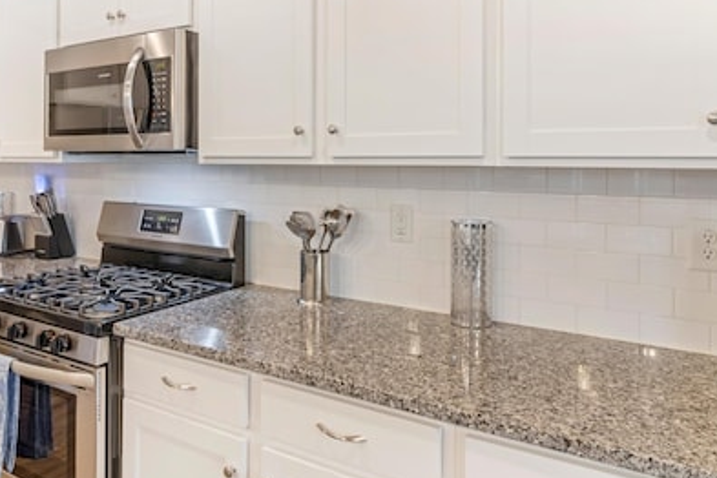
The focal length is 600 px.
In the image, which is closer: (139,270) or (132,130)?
(132,130)

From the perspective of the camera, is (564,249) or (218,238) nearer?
(564,249)

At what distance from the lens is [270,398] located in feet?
4.66

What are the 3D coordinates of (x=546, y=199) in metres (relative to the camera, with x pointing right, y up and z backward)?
(0.52, 0.11, -1.72)

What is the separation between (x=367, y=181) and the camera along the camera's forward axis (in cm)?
198

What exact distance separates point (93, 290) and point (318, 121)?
3.14ft

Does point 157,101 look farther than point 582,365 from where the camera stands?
Yes

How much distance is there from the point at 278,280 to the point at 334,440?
93 centimetres

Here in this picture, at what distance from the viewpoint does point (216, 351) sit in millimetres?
1472

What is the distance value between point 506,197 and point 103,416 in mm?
1306

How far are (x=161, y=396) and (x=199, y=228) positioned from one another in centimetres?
77

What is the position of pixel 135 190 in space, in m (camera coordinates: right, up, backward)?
(-0.98, 0.21, -2.54)

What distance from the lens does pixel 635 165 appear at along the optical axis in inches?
52.6

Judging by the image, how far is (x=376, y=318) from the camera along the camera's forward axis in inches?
71.0

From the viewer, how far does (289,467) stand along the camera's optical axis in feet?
4.60

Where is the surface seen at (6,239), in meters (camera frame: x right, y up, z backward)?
(-1.69, -0.01, -2.75)

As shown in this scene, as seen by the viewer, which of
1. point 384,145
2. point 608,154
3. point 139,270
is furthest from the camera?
point 139,270

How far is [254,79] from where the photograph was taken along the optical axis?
5.91 ft

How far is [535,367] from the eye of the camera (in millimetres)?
1423

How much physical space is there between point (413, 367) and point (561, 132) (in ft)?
2.07

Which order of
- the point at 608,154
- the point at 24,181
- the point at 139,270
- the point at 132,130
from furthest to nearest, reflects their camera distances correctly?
the point at 24,181, the point at 139,270, the point at 132,130, the point at 608,154

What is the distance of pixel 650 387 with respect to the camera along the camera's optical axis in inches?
52.1

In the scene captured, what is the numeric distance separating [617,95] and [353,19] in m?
0.71
